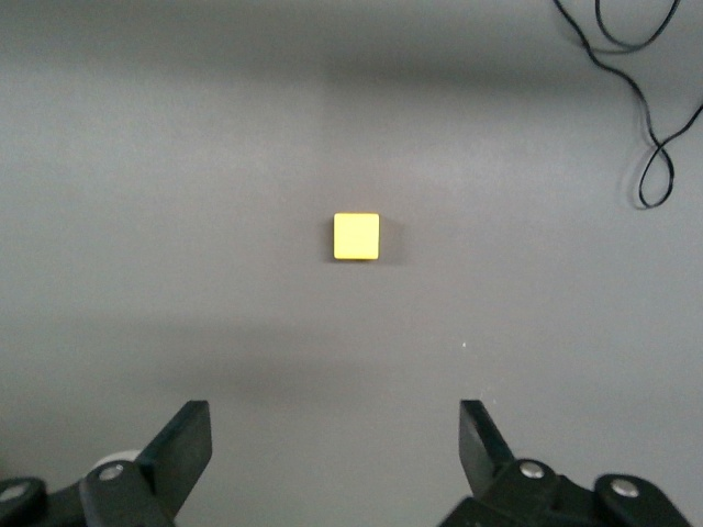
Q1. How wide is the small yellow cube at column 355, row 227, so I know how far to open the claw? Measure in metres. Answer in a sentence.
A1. To grasp the small yellow cube at column 355, row 227, the gripper must open about 0.049 metres.

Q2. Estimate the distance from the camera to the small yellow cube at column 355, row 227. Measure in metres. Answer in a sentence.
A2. Measured from the camera, the small yellow cube at column 355, row 227 is 0.476 metres away.

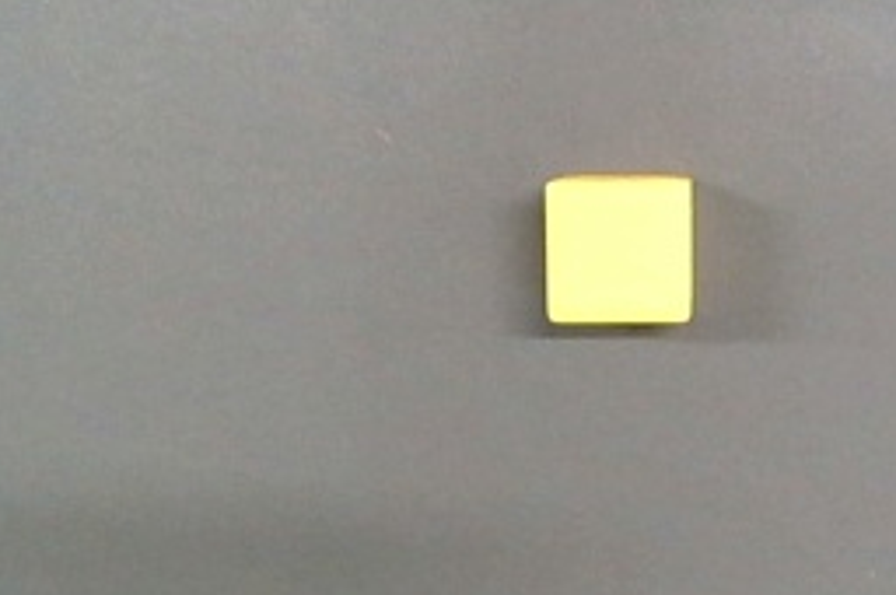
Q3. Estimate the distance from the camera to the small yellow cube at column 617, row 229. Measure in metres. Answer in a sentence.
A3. Measured from the camera, the small yellow cube at column 617, row 229 is 0.467 metres away.

